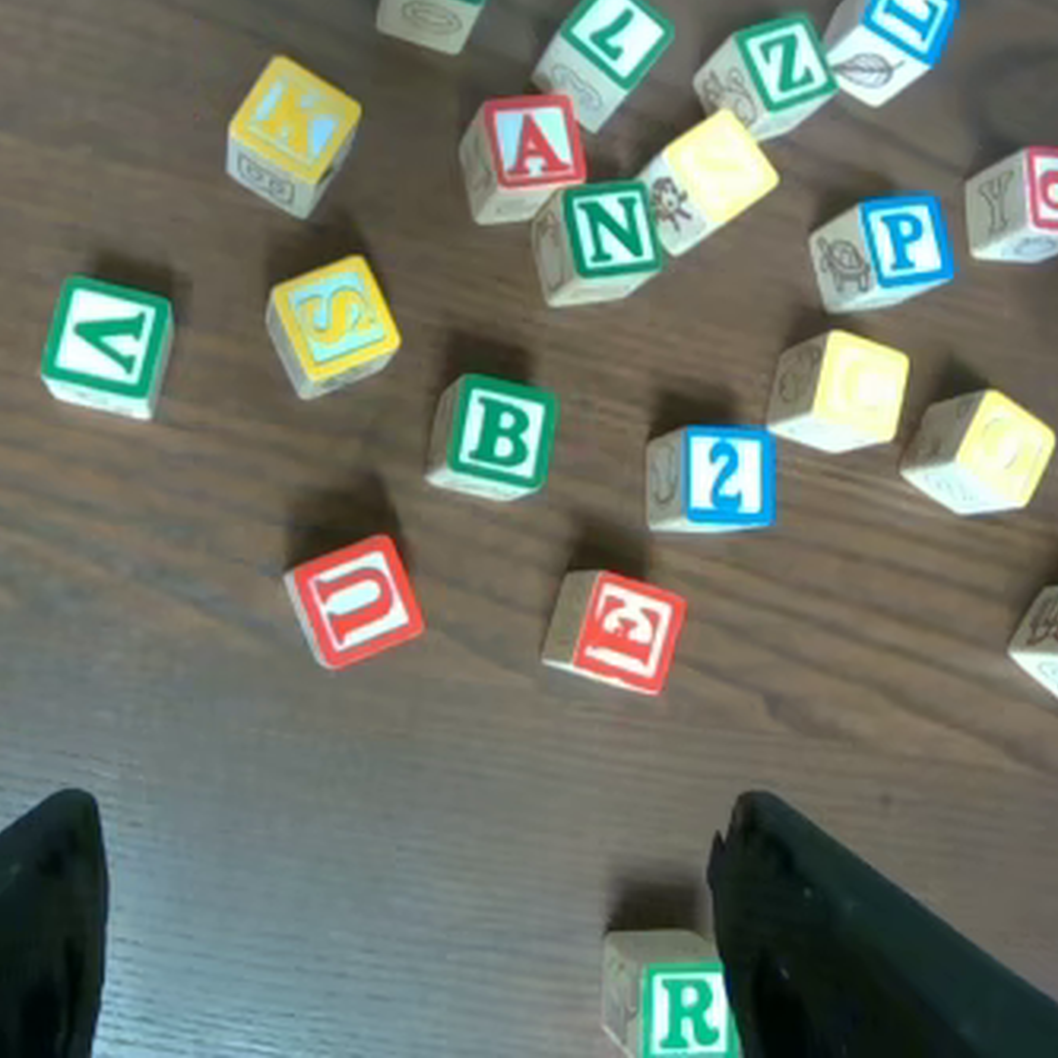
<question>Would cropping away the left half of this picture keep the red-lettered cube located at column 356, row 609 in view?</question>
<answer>no</answer>
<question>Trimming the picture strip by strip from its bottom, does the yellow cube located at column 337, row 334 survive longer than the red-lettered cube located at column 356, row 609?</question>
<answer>yes</answer>
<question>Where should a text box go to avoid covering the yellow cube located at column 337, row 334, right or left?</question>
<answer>right</answer>
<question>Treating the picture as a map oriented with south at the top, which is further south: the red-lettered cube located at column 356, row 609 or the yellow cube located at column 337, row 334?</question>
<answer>the yellow cube</answer>
